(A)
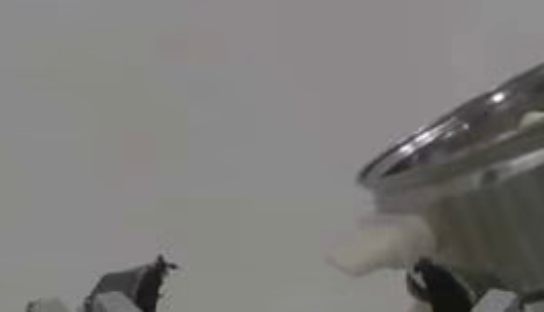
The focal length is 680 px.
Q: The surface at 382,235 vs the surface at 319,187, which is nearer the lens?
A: The surface at 382,235 is closer.
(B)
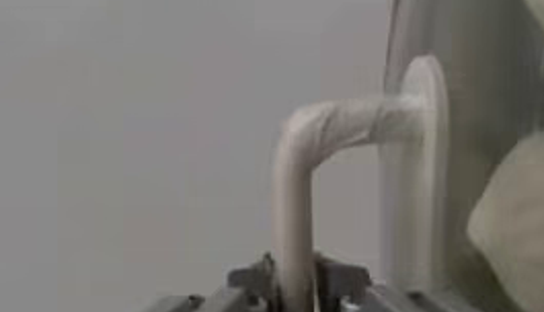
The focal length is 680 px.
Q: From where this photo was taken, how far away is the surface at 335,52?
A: The camera is 49.9 cm from the surface at 335,52.
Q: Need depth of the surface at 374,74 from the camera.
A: Close to 50.2 cm.
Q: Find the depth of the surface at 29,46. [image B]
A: I'd say 47.5 cm.
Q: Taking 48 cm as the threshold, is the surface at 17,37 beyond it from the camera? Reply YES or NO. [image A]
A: YES.
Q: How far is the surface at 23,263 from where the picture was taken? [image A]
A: 62.4 cm or so.
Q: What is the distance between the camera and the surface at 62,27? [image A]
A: I'd say 63.5 cm.
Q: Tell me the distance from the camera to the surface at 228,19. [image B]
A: Depth: 49.1 cm.
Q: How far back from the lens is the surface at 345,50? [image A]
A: It's roughly 68.9 cm from the lens.
